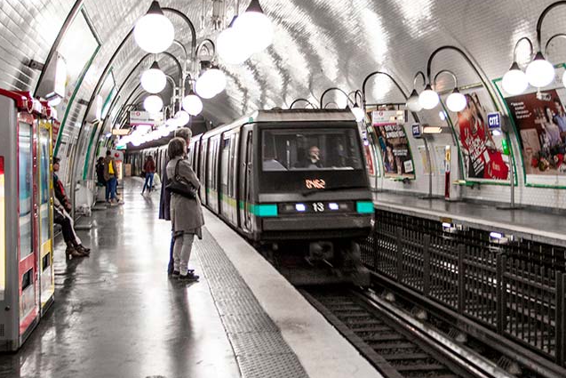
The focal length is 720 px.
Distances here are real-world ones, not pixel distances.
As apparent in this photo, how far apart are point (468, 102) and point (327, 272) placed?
8.00 metres

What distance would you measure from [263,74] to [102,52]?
15.9 metres

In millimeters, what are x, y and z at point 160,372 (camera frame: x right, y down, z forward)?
(-899, 1351, 5450)

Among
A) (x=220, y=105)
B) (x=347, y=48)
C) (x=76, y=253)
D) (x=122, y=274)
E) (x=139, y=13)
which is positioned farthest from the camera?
(x=220, y=105)

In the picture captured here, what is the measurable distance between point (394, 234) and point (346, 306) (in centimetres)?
177

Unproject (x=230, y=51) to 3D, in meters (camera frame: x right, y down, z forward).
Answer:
(-0.44, -1.17, 6.19)

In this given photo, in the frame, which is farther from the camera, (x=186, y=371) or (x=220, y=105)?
(x=220, y=105)

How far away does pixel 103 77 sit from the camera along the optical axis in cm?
1784

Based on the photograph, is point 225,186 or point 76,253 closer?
point 76,253

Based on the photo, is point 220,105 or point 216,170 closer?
point 216,170

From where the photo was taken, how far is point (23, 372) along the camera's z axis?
216 inches

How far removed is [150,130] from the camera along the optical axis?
34.1 meters

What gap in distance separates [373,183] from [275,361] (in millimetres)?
24299

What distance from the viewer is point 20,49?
30.0ft

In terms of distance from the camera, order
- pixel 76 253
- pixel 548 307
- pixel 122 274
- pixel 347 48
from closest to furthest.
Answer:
1. pixel 548 307
2. pixel 122 274
3. pixel 76 253
4. pixel 347 48

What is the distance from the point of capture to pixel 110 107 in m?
26.1

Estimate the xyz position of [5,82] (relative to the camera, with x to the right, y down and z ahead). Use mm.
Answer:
(-3420, -1325, 9188)

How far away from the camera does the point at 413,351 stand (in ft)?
28.5

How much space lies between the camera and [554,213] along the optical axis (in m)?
16.1

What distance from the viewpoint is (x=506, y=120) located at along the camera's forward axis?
1697cm

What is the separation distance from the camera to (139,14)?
16.4 metres

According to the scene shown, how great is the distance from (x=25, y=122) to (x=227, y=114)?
43451mm

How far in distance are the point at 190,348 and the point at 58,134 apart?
28.7ft
